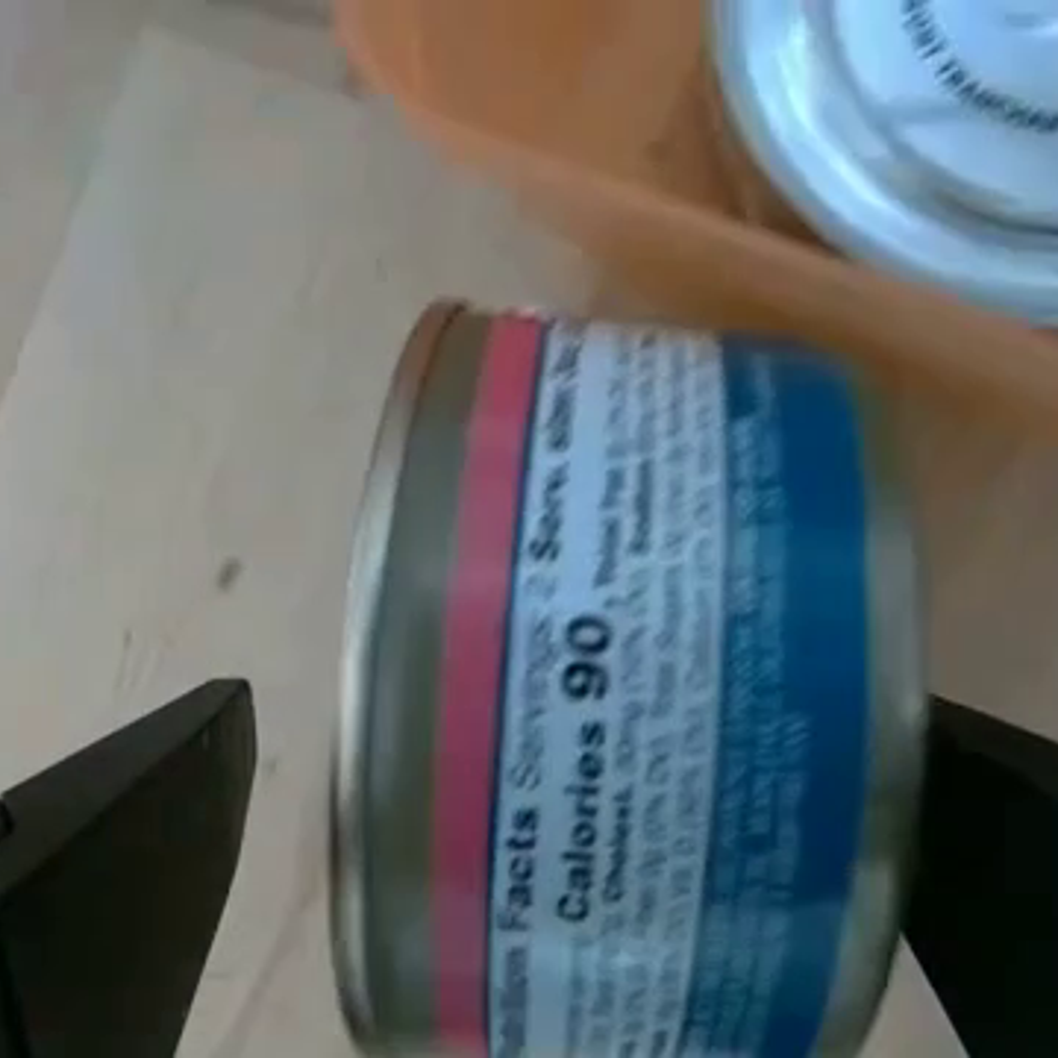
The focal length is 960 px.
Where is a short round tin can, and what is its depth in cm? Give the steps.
Pixel: (633, 677)
Opposite edges: (344, 678), (925, 714)
Apparent size = √((925 − 344)² + (714 − 678)²) = 582 px
Physical size ≈ 4.4 cm
Distance from the camera = focal length × physical size / apparent size = 960 × 4.4 / 582 = 7.3 cm
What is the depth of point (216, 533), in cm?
16.6
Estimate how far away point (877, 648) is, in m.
0.07
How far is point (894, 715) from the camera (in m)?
0.07
